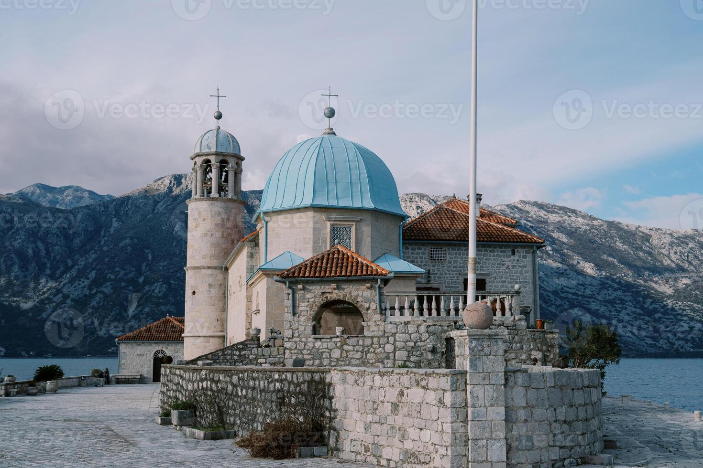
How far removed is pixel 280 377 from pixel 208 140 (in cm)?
2563

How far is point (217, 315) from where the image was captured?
36.3m

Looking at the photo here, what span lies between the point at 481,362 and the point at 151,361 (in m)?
40.2

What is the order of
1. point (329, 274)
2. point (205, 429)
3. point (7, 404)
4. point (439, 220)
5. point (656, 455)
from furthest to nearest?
point (439, 220) > point (7, 404) > point (329, 274) > point (205, 429) > point (656, 455)

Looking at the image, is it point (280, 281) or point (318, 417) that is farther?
point (280, 281)

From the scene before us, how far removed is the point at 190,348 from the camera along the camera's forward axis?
119 feet

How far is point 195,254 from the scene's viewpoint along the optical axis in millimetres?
36500

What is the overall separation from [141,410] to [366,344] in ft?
28.3

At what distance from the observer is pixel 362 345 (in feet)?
67.5

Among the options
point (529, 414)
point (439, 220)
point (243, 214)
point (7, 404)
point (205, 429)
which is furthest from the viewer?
point (243, 214)

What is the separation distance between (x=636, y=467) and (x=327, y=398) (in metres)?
5.52

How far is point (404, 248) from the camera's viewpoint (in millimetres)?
30266

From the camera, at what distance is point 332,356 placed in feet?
67.7

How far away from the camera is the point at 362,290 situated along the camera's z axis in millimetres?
21453

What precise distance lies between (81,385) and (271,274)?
856 inches

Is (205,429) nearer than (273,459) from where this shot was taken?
No

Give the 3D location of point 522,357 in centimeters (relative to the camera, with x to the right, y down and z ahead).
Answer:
(568, 409, 2167)

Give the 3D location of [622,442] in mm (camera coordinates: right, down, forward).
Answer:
(5845, 4504, 14117)

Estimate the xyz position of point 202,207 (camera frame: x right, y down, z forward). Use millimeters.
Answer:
(-8253, -1497, 36250)

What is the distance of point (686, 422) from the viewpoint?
63.7 feet

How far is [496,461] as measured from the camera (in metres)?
9.93

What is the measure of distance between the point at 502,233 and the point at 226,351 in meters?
15.0

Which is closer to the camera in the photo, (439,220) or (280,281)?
(280,281)
